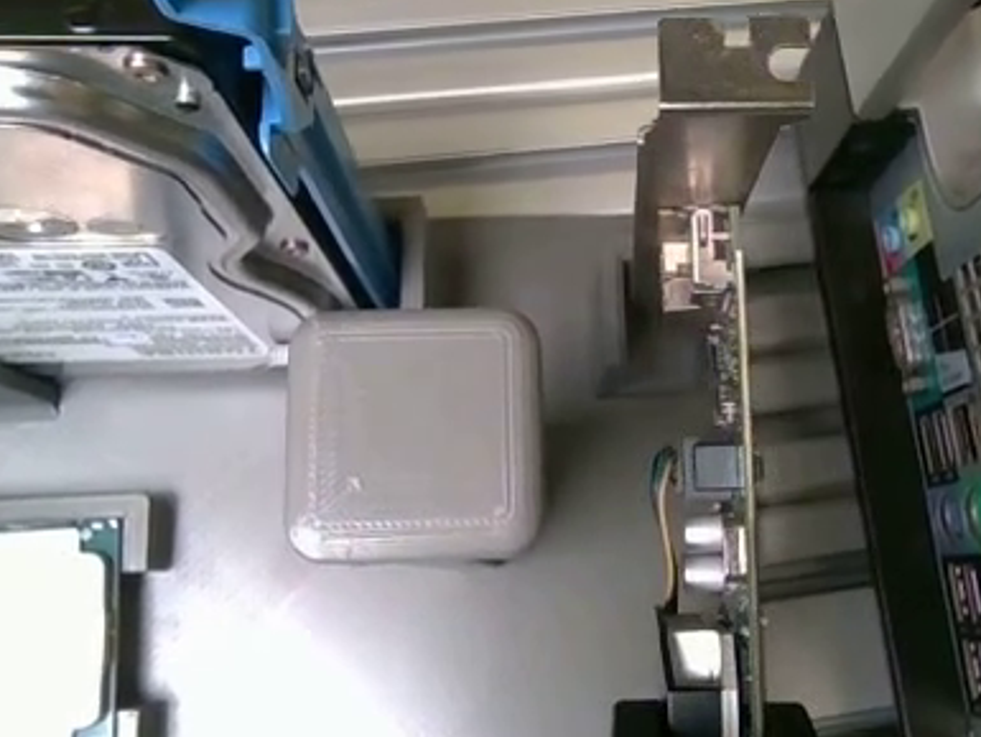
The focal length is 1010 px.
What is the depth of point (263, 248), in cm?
16.4
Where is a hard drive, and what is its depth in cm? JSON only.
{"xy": [26, 220], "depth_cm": 14.2}
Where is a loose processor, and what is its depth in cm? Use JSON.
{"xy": [3, 649], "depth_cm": 21.9}
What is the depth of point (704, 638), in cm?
13.0
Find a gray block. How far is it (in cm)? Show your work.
Position in the image: (411, 437)
Endpoints: (286, 436), (541, 436)
Span in the image = 541 - 286 = 255 px
Real span ≈ 2.8 cm
Distance from the camera = focal length * real span / span in the image = 1010 * 2.8 / 255 = 11.1 cm
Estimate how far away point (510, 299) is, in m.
0.261
